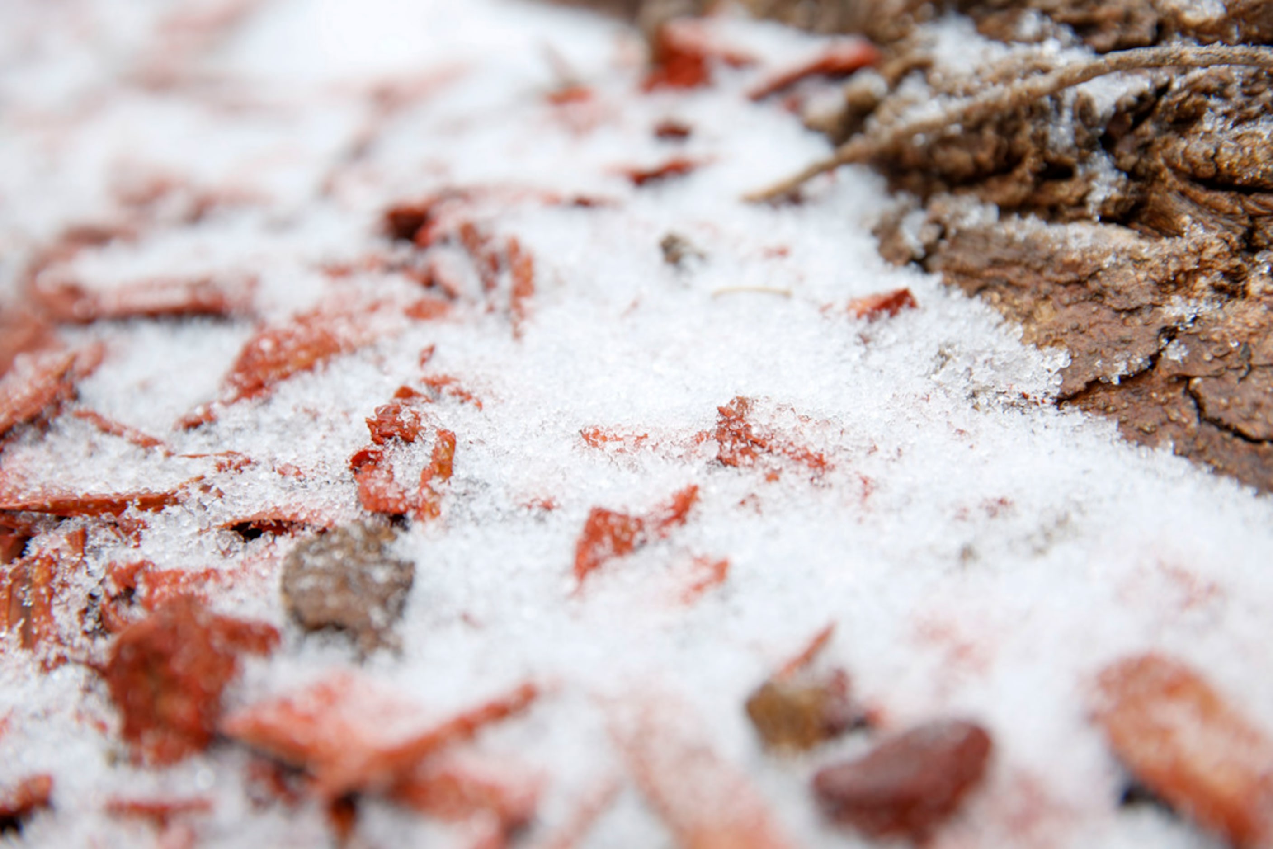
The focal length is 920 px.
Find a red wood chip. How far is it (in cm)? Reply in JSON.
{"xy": [359, 731], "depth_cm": 10.9}
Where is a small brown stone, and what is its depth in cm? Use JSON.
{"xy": [348, 583], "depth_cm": 12.7}
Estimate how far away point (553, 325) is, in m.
0.17
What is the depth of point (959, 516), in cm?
13.3
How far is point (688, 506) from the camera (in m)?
0.14
